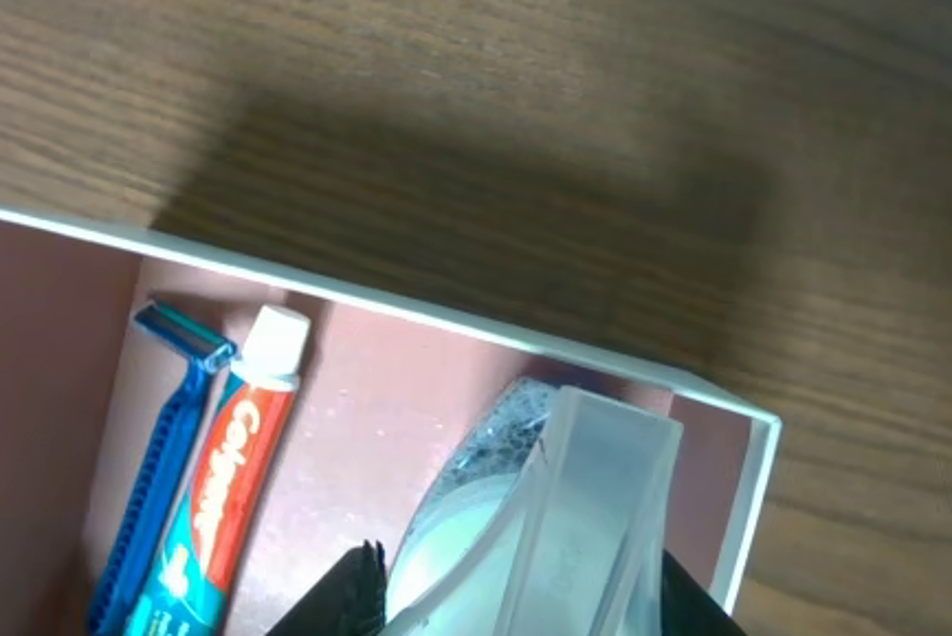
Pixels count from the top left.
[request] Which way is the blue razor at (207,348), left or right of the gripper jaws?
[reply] Left.
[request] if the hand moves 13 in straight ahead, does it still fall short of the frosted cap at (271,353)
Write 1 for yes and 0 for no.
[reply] 0
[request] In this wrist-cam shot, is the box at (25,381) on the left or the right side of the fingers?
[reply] Left!
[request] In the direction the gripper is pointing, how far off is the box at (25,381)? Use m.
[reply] About 0.098 m, forward only.
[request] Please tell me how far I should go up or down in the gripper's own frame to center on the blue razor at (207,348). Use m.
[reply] It's 0.023 m down in the gripper's frame.
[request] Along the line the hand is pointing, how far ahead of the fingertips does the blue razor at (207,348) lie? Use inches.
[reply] That'd be 5.0 in.
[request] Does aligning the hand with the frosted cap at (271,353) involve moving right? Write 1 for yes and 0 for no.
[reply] 0
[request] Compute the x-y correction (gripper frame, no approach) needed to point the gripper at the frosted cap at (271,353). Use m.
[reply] It's 0.074 m left and 0.024 m down.
